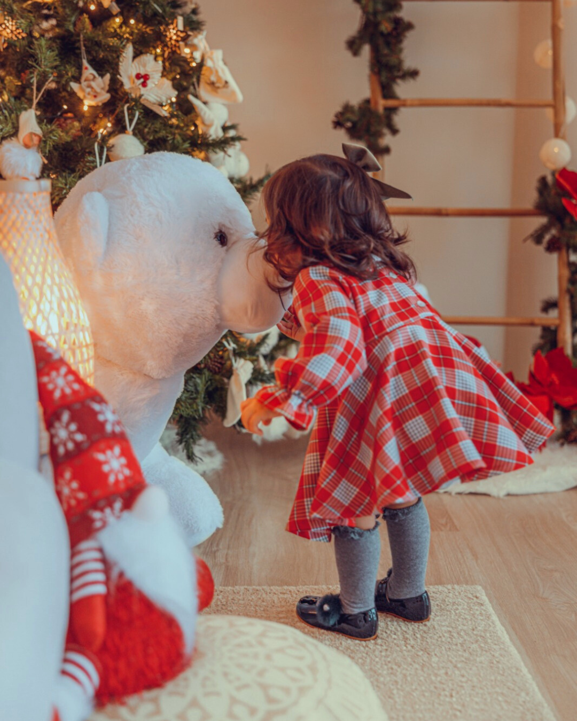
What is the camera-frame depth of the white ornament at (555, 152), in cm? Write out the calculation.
Edge pixels: (555, 137), (555, 171)
True size parallel to the image plane ≈ 9.0 cm
Size in the image = 171 - 137 = 34 px
Focal length ≈ 730 px
Distance from the camera = focal length · true size / size in the image = 730 · 9.0 / 34 = 193.2 cm
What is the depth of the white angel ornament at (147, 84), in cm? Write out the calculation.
Edge pixels: (119, 57), (176, 95)
True size parallel to the image plane ≈ 13.1 cm
Size in the image = √((176 - 119)² + (95 - 57)²) = 69 px
Distance from the camera = focal length · true size / size in the image = 730 · 13.1 / 69 = 138.6 cm
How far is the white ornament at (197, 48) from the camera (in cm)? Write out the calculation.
Edge pixels: (192, 35), (200, 61)
True size parallel to the image plane ≈ 5.7 cm
Size in the image = √((200 - 192)² + (61 - 35)²) = 27 px
Distance from the camera = focal length · true size / size in the image = 730 · 5.7 / 27 = 154.1 cm
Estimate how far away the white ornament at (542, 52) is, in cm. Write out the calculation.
Edge pixels: (546, 39), (546, 69)
True size parallel to the image plane ≈ 8.7 cm
Size in the image = 69 - 39 = 30 px
Distance from the camera = focal length · true size / size in the image = 730 · 8.7 / 30 = 211.7 cm
